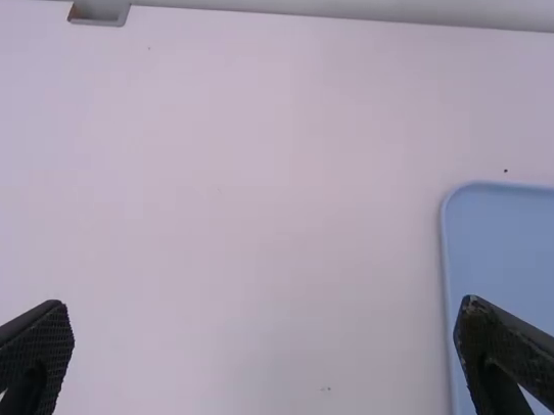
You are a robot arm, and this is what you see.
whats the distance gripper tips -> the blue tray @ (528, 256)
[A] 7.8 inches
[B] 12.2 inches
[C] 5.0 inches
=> [B] 12.2 inches
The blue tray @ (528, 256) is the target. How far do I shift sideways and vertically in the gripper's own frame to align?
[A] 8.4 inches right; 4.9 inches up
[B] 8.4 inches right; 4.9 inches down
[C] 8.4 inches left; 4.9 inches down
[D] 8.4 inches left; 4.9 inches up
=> [B] 8.4 inches right; 4.9 inches down
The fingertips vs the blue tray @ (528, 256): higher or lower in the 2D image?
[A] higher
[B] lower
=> [B] lower
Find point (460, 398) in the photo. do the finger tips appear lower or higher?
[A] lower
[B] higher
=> [B] higher
